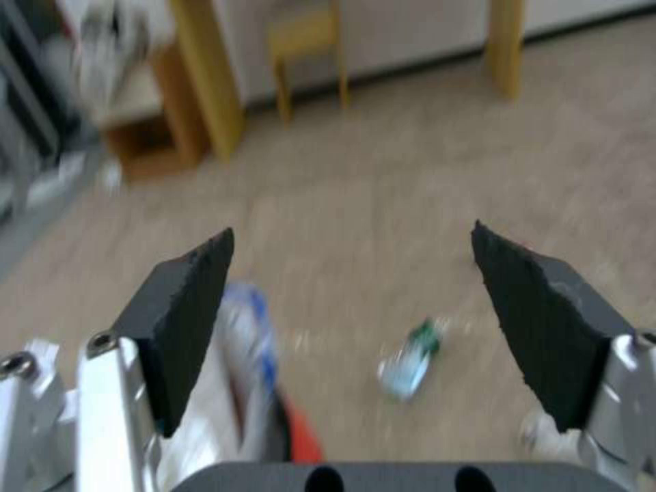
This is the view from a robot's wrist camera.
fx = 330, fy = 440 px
(1) Any bluish bottle in view?
Solution: yes
(2) Depth reading at the spot at (x=468, y=330)?
Solution: 81 cm
(3) Quick one: depth of the spot at (x=114, y=119)?
Solution: 163 cm
